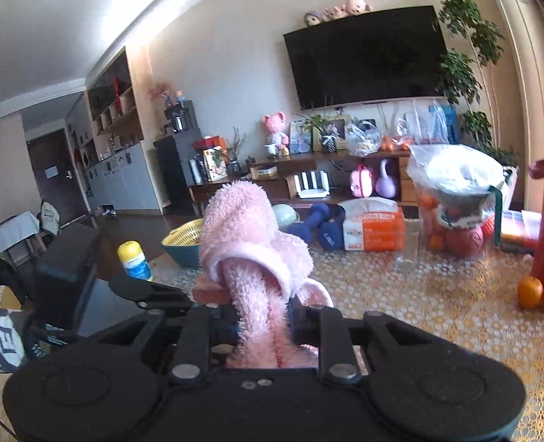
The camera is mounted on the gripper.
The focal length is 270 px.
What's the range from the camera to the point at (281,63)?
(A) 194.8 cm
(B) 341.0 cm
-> A
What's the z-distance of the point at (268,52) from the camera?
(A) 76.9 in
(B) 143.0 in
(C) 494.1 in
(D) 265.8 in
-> A
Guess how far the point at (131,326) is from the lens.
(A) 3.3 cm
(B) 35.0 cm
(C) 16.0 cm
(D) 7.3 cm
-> D
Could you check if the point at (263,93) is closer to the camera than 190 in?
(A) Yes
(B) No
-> A
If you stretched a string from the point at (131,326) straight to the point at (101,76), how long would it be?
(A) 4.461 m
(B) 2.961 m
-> A
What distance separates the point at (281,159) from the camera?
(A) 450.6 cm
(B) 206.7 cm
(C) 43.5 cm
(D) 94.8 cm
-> B
